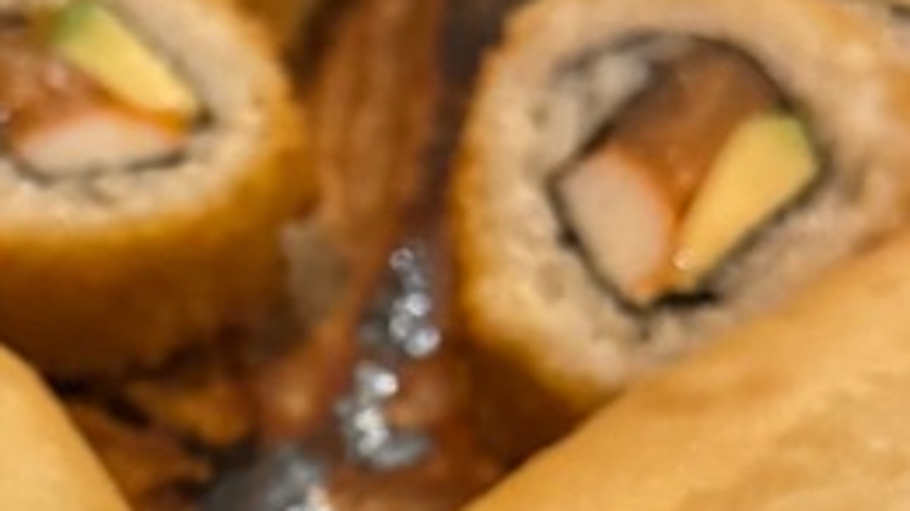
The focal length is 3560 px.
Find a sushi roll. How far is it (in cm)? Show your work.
Pixel: (666, 166)
Opposite edges: (463, 316), (862, 22)
Size in pixels = sqrt((862 - 463)^2 + (316 - 22)^2) = 496 px
Physical size ≈ 3.7 cm
Distance = focal length * physical size / size in pixels = 3560 * 3.7 / 496 = 26.6 cm
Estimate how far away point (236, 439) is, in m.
0.261
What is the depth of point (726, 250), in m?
0.260
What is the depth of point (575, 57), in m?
0.270
